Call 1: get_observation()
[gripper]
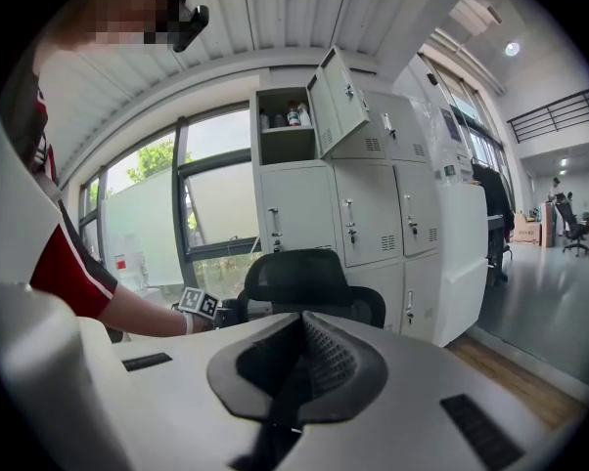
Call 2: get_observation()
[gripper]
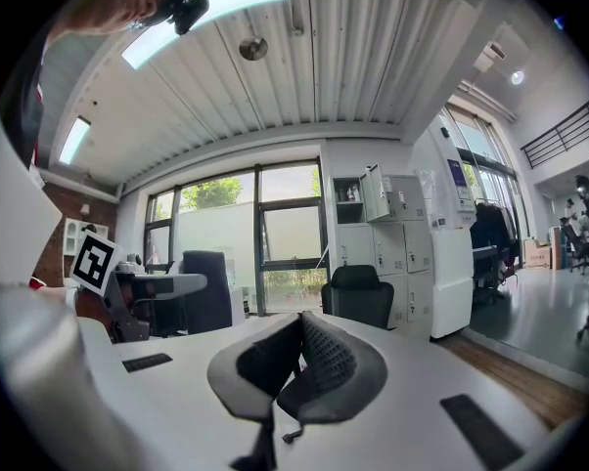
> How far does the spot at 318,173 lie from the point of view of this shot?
206.5 cm
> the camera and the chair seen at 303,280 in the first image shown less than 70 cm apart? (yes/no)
Yes
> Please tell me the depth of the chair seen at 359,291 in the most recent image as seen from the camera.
99.3 cm
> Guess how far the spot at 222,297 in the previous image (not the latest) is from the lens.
135.1 cm
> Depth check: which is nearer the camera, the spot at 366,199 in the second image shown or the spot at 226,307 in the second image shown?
The spot at 226,307 in the second image shown
